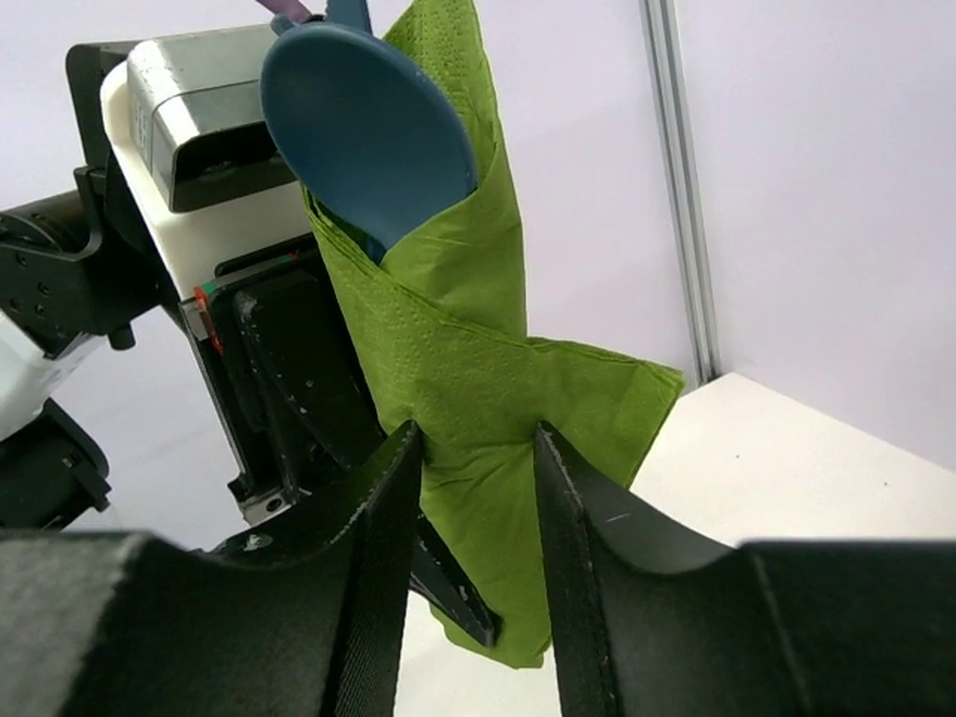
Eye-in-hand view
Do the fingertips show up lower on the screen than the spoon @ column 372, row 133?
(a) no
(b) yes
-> (b)
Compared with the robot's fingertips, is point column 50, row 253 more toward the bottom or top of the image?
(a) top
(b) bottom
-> (a)
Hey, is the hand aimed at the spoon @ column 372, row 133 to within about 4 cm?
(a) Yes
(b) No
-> (b)
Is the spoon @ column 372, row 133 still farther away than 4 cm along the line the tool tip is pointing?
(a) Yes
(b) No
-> (b)
